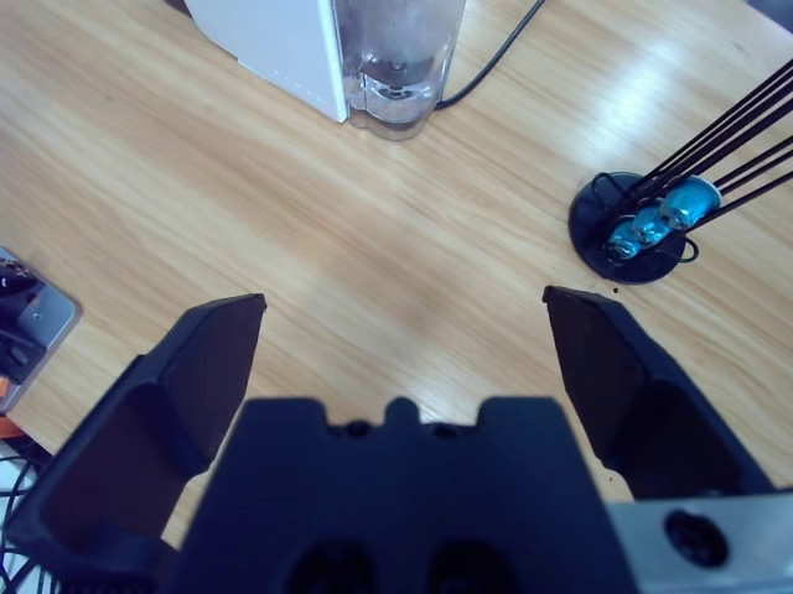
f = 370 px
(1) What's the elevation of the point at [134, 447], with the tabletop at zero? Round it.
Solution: 25 centimetres
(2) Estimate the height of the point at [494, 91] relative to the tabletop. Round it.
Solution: 0 centimetres
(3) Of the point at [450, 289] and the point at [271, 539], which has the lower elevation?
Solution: the point at [450, 289]
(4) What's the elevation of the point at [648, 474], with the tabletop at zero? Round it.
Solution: 24 centimetres
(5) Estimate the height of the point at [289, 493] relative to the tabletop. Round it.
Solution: 27 centimetres
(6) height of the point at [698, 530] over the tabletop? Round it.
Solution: 27 centimetres
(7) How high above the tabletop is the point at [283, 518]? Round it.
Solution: 28 centimetres
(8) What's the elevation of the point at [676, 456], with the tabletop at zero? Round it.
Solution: 25 centimetres
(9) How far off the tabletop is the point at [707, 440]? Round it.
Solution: 26 centimetres
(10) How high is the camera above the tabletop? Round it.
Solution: 32 centimetres
